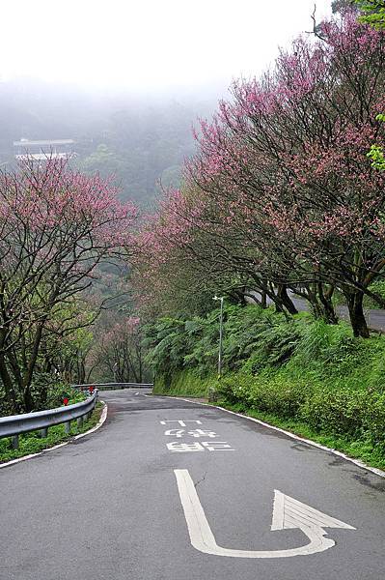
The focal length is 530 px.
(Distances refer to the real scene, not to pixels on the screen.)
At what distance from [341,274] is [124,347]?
45.9 metres

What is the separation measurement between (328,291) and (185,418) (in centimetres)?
805

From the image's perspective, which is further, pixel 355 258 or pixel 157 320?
pixel 157 320

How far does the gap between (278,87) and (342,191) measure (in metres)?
3.93

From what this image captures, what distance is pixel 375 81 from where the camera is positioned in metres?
14.0

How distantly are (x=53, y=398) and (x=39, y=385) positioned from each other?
113 centimetres

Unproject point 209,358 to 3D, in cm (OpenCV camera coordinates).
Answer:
(112, 437, 3428)

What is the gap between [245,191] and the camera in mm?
17000

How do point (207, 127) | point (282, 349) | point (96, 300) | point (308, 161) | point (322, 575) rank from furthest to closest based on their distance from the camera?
point (96, 300) → point (282, 349) → point (207, 127) → point (308, 161) → point (322, 575)

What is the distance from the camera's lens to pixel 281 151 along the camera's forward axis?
15.6m

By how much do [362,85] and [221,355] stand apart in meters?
19.0

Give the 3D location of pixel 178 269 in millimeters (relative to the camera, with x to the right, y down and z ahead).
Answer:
(-728, -1043, 26844)

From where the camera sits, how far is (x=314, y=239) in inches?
573

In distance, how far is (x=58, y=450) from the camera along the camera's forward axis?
10.3 m

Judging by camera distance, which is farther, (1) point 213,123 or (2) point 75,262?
(1) point 213,123

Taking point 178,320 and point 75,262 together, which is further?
point 178,320

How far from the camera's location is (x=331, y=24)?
15.3m

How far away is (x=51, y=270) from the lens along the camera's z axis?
727 inches

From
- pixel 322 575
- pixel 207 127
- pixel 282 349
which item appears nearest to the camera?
pixel 322 575

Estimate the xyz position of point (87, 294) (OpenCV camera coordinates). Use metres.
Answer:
(-8.07, 0.33, 40.97)

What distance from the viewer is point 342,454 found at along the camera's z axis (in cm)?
942

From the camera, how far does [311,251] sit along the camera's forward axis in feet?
49.0

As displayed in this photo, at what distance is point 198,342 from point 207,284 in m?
9.82
